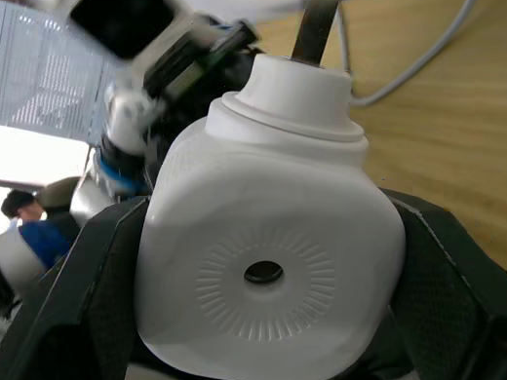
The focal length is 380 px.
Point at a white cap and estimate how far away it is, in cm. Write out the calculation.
Location: (289, 95)
Edges: (289, 130), (305, 64)
Apparent span = sqrt((305 - 289)^2 + (130 - 64)^2) = 68 px
True span ≈ 1.3 cm
Distance = focal length * true span / apparent span = 380 * 1.3 / 68 = 7.3 cm
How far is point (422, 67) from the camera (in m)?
0.350
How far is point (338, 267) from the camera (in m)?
0.080
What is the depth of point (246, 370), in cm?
8.9
